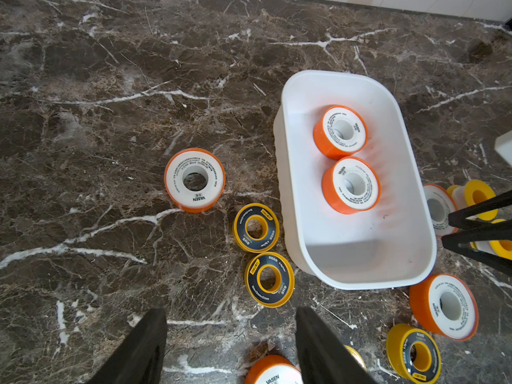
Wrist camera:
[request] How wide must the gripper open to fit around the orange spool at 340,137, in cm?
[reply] About 7 cm across.
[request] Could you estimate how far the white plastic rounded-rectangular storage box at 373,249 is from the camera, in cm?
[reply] I'd say 29 cm.
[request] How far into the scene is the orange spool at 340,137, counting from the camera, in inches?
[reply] Its depth is about 12 in.
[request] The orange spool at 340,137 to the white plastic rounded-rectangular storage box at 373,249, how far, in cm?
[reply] It comes to 15 cm.
